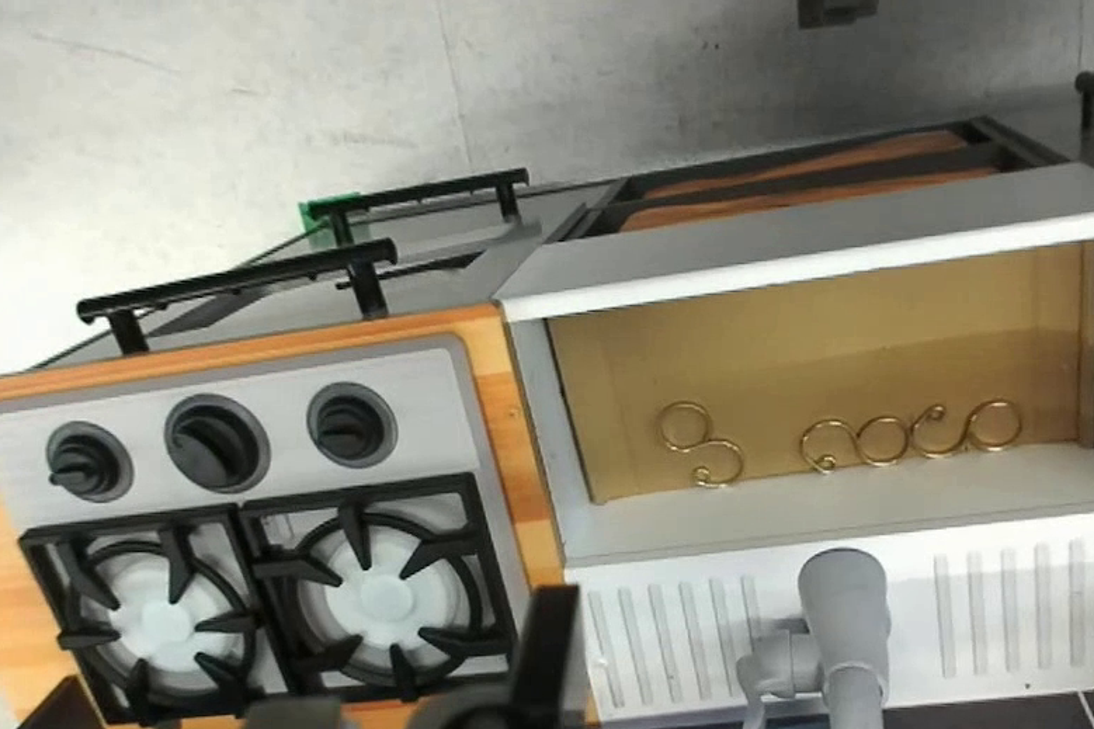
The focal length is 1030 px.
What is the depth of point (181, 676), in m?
0.642
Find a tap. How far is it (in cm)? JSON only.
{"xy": [847, 634], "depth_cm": 59.5}
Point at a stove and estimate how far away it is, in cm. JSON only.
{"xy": [223, 464], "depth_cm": 57.8}
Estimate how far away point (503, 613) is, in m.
0.607
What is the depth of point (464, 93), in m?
1.092
